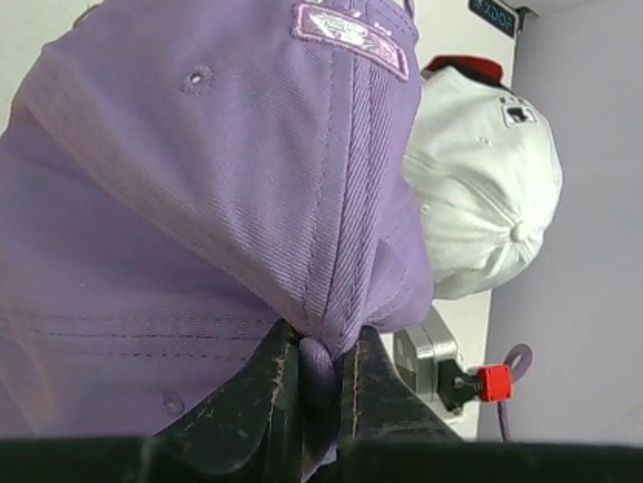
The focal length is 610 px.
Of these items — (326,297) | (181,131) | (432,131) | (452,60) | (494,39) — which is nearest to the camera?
(326,297)

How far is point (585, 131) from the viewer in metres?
0.822

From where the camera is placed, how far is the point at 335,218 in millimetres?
145

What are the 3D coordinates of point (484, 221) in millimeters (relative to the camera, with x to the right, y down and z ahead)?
(114, -14, 418)

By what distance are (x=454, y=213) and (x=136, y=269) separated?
0.942 ft

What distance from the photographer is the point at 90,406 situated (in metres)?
0.160

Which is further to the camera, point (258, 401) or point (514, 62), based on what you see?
point (514, 62)

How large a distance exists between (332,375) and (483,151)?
1.036 ft

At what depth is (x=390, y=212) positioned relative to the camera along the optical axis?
0.518 ft

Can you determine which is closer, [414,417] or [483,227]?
[414,417]

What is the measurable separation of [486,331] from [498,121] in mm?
475

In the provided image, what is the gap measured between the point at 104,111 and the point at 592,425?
769mm

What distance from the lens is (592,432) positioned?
75.2 cm

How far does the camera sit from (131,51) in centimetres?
17.2

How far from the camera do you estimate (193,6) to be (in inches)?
6.88

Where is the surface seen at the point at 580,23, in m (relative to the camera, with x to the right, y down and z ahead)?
(0.370, -0.310, 0.854)

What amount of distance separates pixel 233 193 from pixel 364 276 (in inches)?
1.48

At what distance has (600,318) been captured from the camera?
2.516ft

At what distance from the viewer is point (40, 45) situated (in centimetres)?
46.6

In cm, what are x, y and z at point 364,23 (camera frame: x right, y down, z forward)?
(1.2, -6.1, 17.2)

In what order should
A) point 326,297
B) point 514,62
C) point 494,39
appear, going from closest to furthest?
point 326,297, point 494,39, point 514,62

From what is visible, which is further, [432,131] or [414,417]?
[432,131]

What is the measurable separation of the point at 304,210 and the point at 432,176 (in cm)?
27.8
